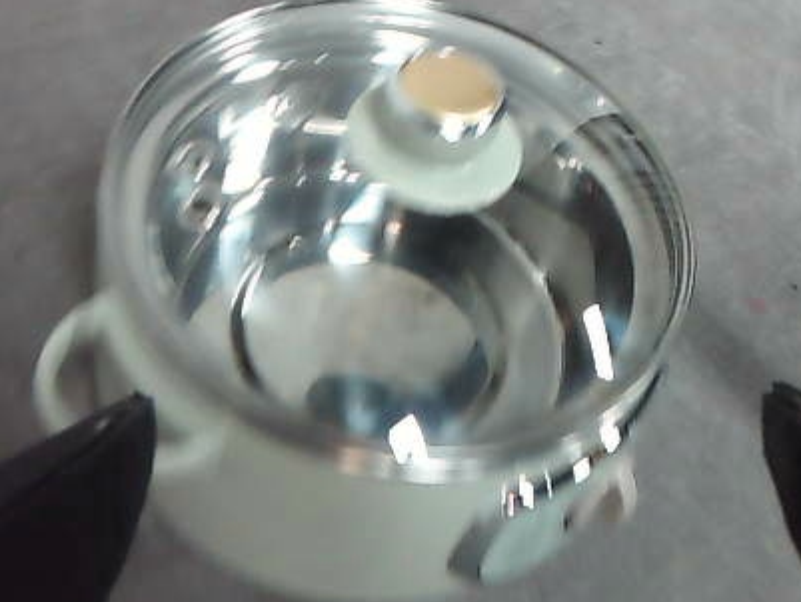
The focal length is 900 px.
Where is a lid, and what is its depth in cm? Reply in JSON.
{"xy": [394, 233], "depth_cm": 49.7}
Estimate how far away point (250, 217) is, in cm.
42.7
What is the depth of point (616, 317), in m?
0.397
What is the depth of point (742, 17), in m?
0.818
